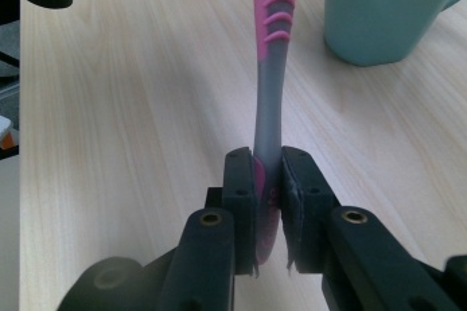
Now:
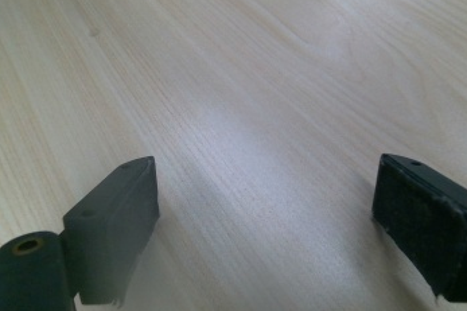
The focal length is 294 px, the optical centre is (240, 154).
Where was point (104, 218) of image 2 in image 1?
on the gripper
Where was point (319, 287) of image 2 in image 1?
out of view
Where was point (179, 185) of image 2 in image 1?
out of view
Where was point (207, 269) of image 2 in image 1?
out of view
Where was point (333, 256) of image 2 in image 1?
out of view
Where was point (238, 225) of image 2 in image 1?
out of view
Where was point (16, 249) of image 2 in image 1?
on the gripper
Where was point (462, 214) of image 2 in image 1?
on the gripper
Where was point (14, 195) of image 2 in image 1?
out of view
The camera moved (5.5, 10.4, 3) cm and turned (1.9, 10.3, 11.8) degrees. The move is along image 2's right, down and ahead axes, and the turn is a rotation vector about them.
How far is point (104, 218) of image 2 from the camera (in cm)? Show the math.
Match in image 1: it moves with the camera, so can't triangulate
Estimated depth ≈ 6.1 cm
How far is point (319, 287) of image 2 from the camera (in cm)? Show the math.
Match in image 1: out of view, so can't triangulate
Estimated depth ≈ 9.4 cm
